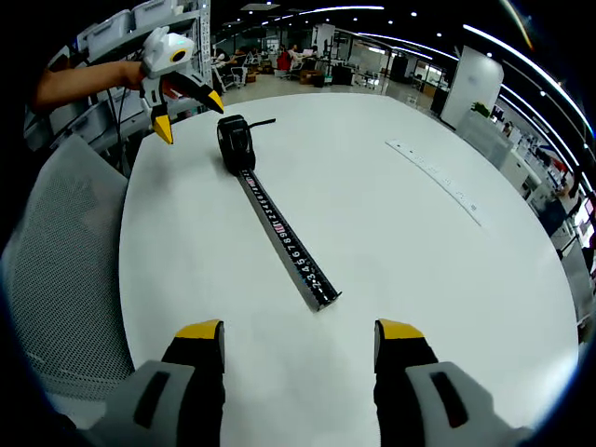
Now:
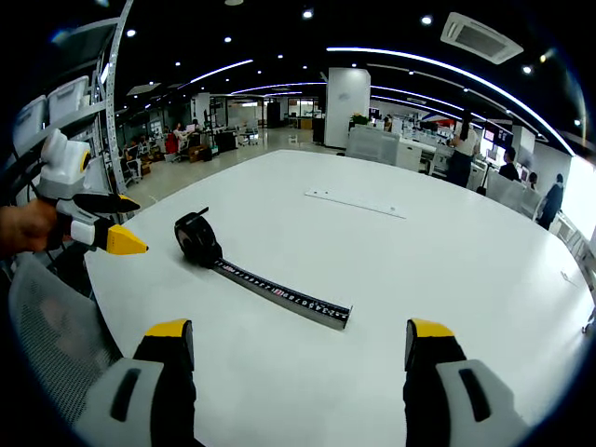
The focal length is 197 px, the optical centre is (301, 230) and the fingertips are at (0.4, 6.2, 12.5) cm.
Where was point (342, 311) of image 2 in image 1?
[328, 290]
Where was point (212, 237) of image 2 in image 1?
[248, 142]
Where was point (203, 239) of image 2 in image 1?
[236, 143]
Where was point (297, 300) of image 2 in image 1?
[290, 247]
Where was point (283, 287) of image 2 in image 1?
[287, 224]
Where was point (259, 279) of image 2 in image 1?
[270, 204]
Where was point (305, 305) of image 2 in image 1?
[294, 259]
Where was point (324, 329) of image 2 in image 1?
[300, 300]
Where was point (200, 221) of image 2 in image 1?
[239, 123]
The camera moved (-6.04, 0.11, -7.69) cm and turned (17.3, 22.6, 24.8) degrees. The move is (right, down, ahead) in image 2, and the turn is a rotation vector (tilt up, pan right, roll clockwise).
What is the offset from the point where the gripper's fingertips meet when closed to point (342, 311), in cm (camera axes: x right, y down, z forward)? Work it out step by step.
Match in image 1: (328, 290)
Lens distortion: small
With the camera's turn undone = (328, 290) rotated by (-17.3, -22.6, -24.8) degrees = (290, 360)
Parallax in x = 290 − 342 = -52 px
Pixels from centre = 290 − 301 = -11 px
Depth = (focal length × move right − pixels from centre × move ahead) / parallax = (197 × (-6.04) − (-11) × (-7.69)) / (-52) = (-1189.88 − 84.59) / (-52) = -1274.47 / (-52) = 24.5 cm
Right of the camera ≈ 5.4 cm
Down from the camera ≈ 10.8 cm
Offset = (right, down, depth) − fingertips = (5.4, 10.8, 24.5) − (0.4, 6.2, 12.5) = (5.0, 4.6, 12.0) cm
Would the fingertips close on that exact spot? no
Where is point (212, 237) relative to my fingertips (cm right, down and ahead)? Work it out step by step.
Match in image 1: (248, 142)
Lens distortion: small
With the camera's turn undone = (248, 142) rotated by (-17.3, -22.6, -24.8) degrees = (132, 246)
Parallax in x = 132 − 212 = -80 px
Pixels from centre = 132 − 301 = -169 px
Depth = (focal length × move right − pixels from centre × move ahead) / parallax = (197 × (-6.04) − (-169) × (-7.69)) / (-80) = (-1189.88 − 1299.61) / (-80) = -2489.49 / (-80) = 31.1 cm
Right of the camera ≈ -15.2 cm
Down from the camera ≈ 1.3 cm
Offset = (right, down, depth) − fingertips = (-15.2, 1.3, 31.1) − (0.4, 6.2, 12.5) = (-15.6, -4.9, 18.6) cm
Would the fingertips close on that exact spot? no
